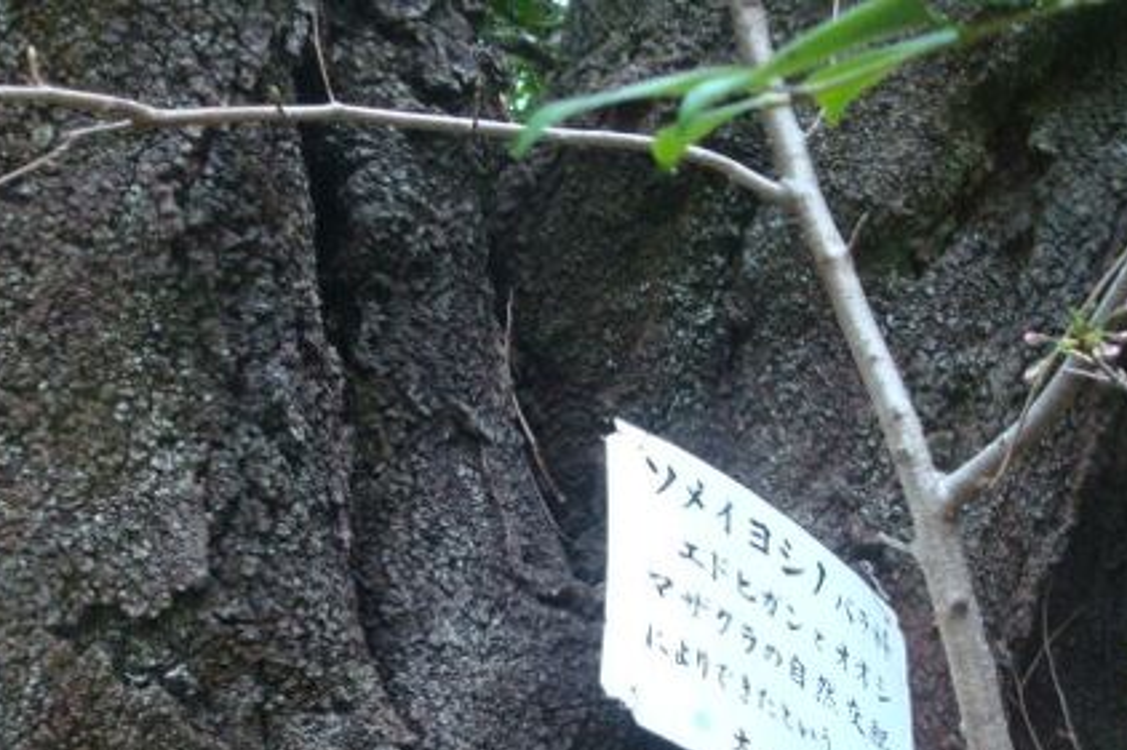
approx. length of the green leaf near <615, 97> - 101 mm
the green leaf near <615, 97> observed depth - 1071 mm
